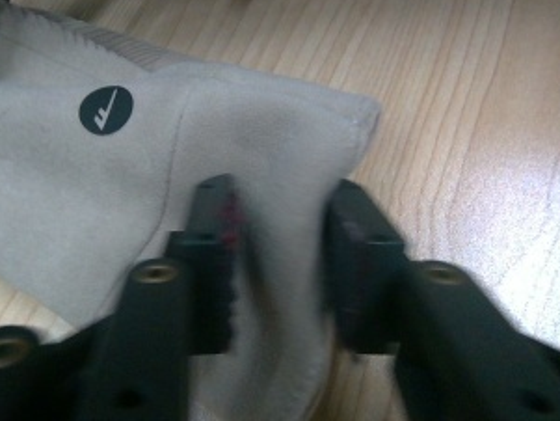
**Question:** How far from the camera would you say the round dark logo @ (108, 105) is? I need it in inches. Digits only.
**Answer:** 4.5

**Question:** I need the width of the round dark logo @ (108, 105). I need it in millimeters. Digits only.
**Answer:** 15

